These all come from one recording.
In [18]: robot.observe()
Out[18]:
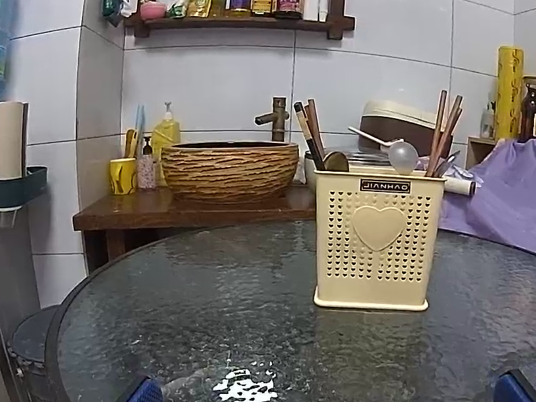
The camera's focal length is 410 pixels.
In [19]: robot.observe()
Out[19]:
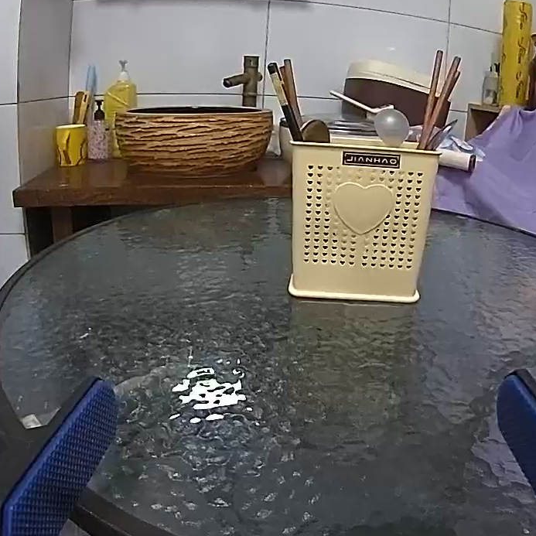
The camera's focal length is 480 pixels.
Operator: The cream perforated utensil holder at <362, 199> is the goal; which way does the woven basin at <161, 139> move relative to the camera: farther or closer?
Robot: closer
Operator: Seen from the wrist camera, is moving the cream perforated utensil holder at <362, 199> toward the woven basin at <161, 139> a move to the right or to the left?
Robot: left
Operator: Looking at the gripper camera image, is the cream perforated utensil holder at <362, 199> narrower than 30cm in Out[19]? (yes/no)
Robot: Yes.
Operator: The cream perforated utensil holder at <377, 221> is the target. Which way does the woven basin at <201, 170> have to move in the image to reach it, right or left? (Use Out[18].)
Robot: right
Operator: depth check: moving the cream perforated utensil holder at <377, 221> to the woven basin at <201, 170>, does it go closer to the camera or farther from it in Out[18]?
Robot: farther
